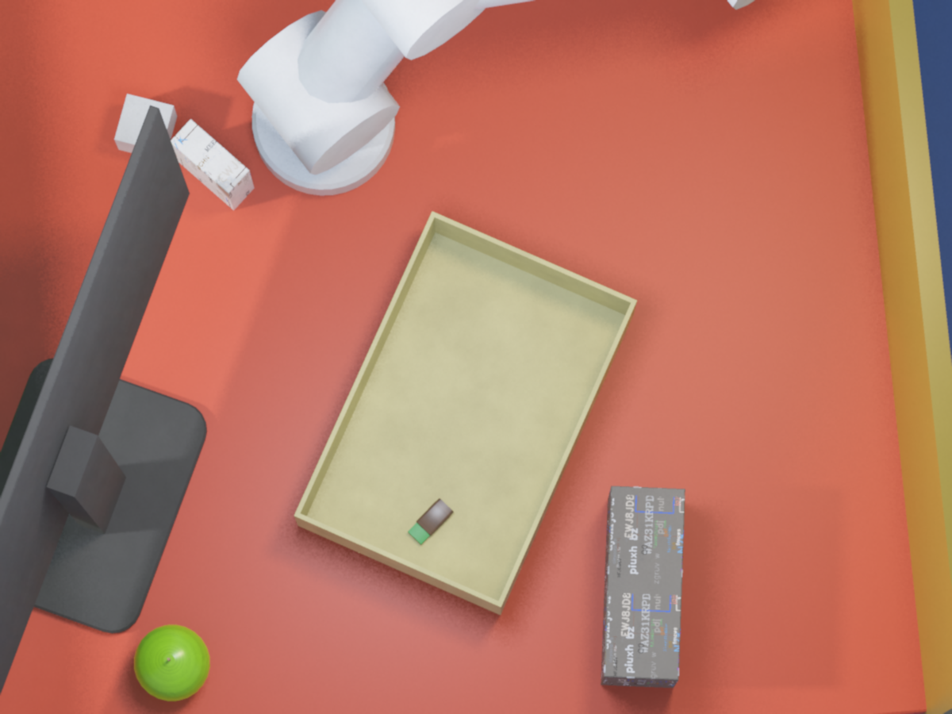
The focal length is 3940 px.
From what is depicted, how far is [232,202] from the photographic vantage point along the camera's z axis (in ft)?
11.73

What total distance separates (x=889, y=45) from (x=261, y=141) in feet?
1.93

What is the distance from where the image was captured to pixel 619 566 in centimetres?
345.8

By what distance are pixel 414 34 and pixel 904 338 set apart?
52.4 cm

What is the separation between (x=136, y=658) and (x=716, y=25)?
0.79 m

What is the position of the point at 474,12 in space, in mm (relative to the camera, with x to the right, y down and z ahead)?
(-2, -293, 3349)

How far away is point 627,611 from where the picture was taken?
3.45 m

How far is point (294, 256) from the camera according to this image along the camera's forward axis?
11.808ft

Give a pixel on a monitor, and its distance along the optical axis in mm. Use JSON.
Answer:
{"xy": [62, 474], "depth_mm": 3285}

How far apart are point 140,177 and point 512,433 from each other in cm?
52.1

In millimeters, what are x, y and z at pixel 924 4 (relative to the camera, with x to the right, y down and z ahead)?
(521, -409, 4578)

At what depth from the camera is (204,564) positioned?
3554 mm

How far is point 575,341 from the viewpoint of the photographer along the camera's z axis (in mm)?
3583

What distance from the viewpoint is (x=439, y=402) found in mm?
3575

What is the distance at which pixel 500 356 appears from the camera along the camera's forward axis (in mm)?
3581
